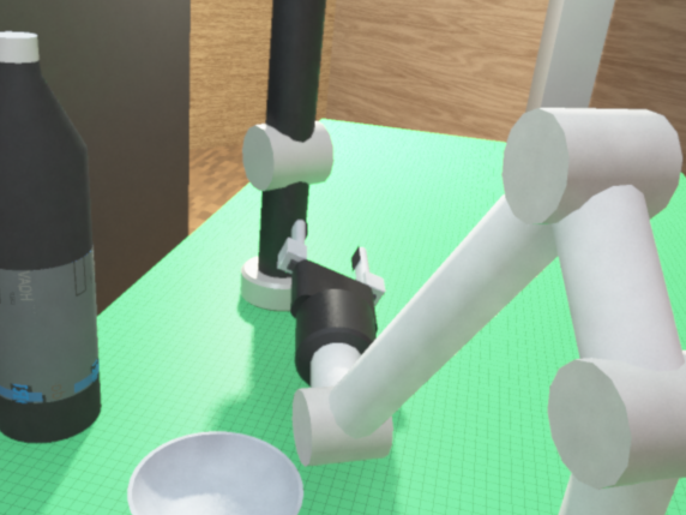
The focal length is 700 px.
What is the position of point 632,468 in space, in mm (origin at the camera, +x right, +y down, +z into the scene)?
(117, 85, 290)

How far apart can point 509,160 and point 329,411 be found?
8.68 inches

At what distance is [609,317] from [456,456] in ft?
1.017

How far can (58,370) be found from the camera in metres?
0.523

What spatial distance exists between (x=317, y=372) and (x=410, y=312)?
0.145 metres

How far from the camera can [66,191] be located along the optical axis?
47.9 centimetres

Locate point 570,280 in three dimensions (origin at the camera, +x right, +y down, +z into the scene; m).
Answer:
(0.105, 0.011, 0.333)

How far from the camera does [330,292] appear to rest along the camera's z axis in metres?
0.602

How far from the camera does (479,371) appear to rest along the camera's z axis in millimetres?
720

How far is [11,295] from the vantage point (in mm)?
488

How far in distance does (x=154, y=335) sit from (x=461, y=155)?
97.2cm

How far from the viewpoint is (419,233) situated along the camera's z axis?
1.067 metres

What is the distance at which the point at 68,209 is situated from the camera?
486 mm

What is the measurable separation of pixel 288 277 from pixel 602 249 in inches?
19.93

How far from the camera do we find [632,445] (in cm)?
28.6

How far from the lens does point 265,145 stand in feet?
2.371

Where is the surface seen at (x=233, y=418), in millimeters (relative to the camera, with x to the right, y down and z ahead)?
(-97, 141, 602)
